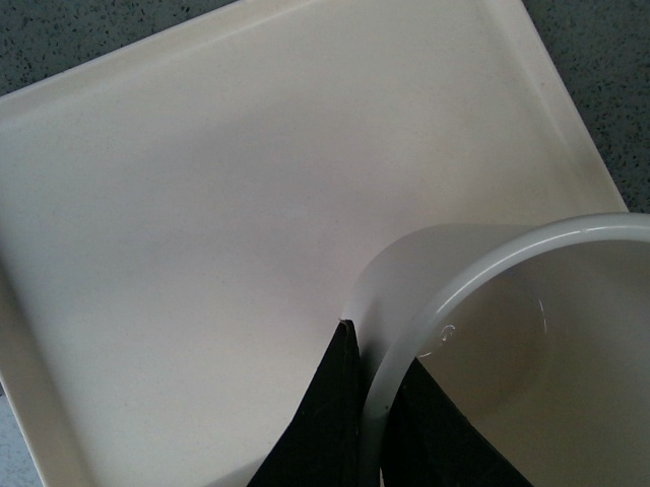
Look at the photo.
Which object, point x=359, y=35 or point x=399, y=387, has more distance to the camera? Reply in plain English. Out of point x=359, y=35 and point x=399, y=387, the one further from the camera is point x=359, y=35.
camera to point x=395, y=22 distance pls
Give it in m. Reply in plain English. Seen from the camera, point x=395, y=22 lies at a depth of 0.213 m.
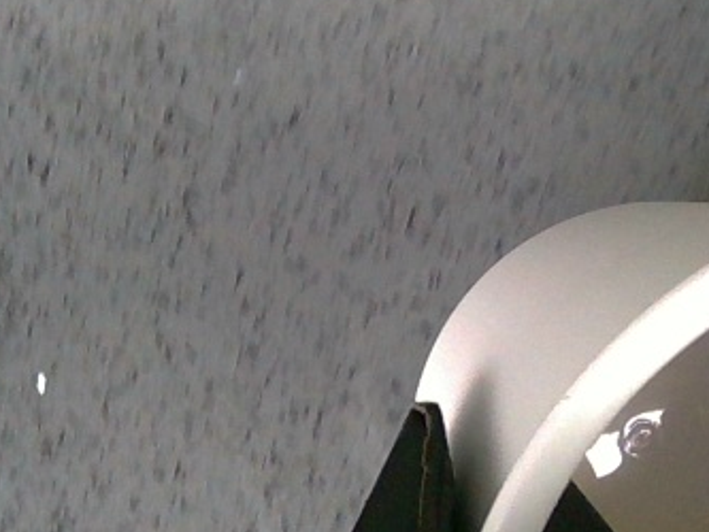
camera to point x=484, y=226 distance pls
Give it in m. Reply in plain English. Seen from the camera, point x=484, y=226 lies at a depth of 0.208 m.
